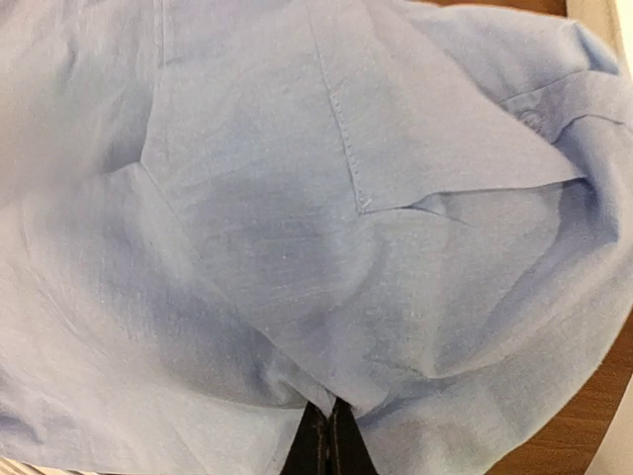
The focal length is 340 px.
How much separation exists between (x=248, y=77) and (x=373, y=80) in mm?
63

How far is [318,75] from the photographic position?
154 mm

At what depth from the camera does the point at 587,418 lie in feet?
0.685

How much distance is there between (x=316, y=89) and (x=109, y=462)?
279 millimetres

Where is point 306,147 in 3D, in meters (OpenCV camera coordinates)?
(-0.007, -0.041, 0.152)

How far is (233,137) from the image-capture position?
0.151m

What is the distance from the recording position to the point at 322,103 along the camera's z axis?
15.3 cm

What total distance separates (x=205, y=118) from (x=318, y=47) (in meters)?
0.068

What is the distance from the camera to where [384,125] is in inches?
6.03

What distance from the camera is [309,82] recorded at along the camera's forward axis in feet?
0.504

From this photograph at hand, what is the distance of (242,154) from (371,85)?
0.072 meters

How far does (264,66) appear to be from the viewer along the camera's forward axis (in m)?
0.154

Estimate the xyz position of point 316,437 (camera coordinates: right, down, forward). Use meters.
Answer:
(-0.001, 0.047, 0.069)

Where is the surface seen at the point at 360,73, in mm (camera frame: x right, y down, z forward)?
(20, -81, 154)

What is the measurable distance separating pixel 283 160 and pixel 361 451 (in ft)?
0.404

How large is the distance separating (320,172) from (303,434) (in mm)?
111

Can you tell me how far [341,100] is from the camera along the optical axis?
0.154m

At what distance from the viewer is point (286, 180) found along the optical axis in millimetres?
151
